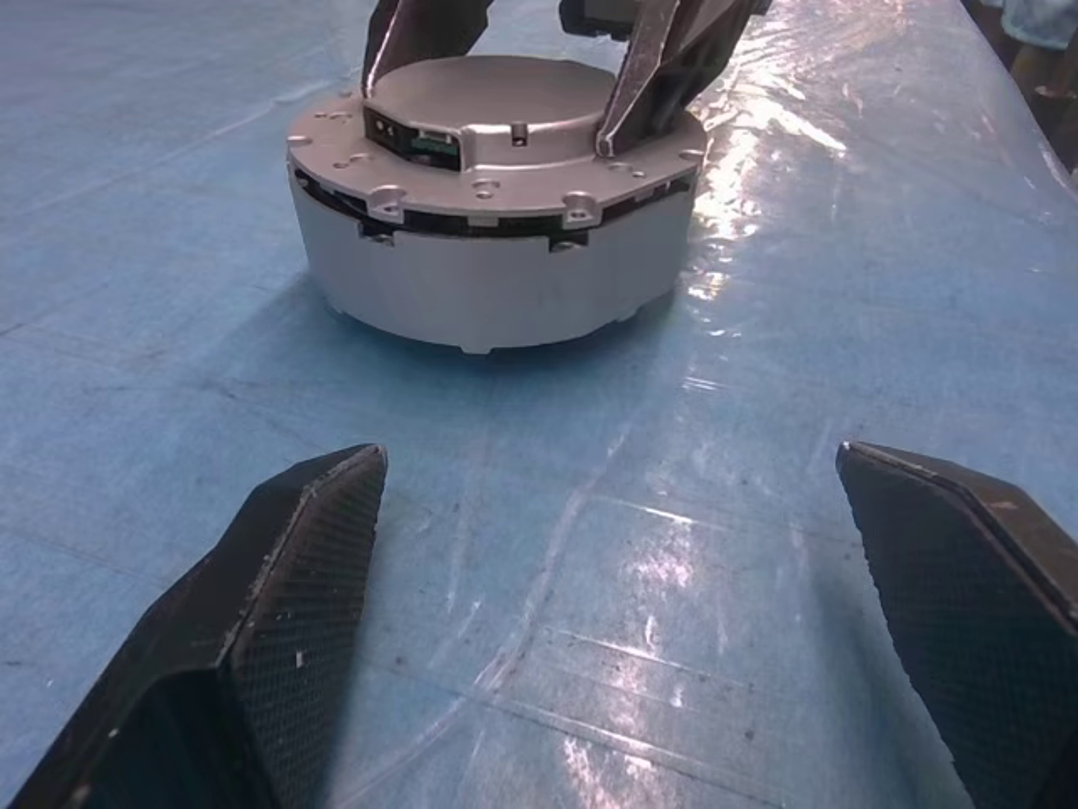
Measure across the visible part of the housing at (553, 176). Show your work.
True size ≈ 8.6 cm
Endpoints: (288, 176), (704, 176)
Apparent size = 704 - 288 = 416 px
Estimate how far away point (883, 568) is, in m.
0.09
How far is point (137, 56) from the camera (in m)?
0.32
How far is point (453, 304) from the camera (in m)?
0.13
